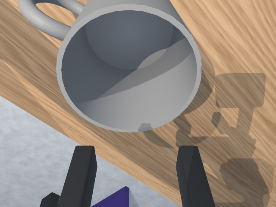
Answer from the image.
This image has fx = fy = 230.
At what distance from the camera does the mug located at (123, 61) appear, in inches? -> 9.2 inches
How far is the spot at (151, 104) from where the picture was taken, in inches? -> 7.2 inches
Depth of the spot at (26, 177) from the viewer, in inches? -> 60.1 inches
